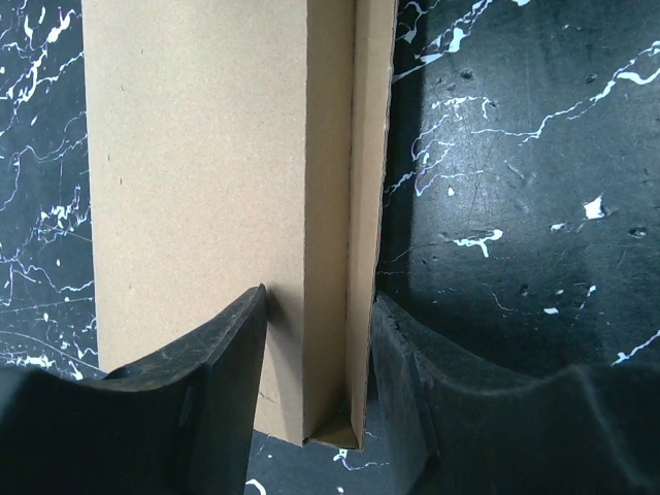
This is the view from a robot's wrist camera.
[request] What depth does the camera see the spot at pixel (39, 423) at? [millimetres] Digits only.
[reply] 37
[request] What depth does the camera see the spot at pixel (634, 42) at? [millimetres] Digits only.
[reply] 113
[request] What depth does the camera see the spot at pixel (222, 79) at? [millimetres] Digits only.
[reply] 149
